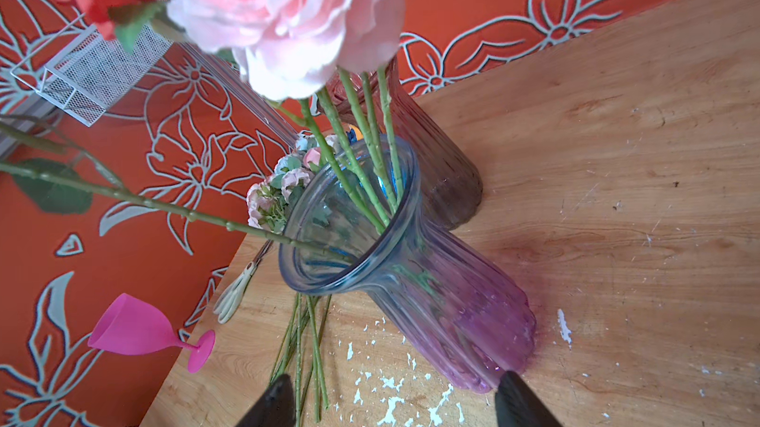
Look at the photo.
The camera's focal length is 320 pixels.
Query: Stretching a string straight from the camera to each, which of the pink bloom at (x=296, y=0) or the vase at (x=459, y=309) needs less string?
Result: The pink bloom.
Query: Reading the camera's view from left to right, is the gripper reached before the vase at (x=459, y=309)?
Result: Yes.
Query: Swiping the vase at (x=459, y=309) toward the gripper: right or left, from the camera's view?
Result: Left.
